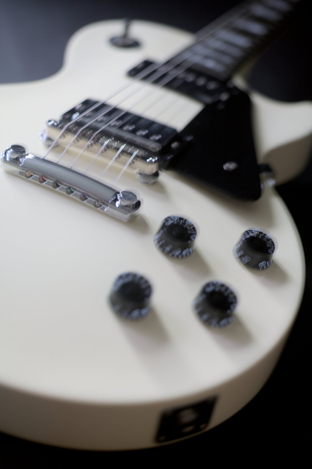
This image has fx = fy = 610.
Which is nearest the camera out of pixel 222,166 and the black control knob @ 130,296?
the black control knob @ 130,296

camera to pixel 294,245 distance pls
No need to be exact.
40 centimeters

At what distance from the camera does pixel 31,171 appear? No need to be exact.
40 centimeters

Could you estimate how far pixel 303,334 is from the camera? No need to be exact.
47 centimeters

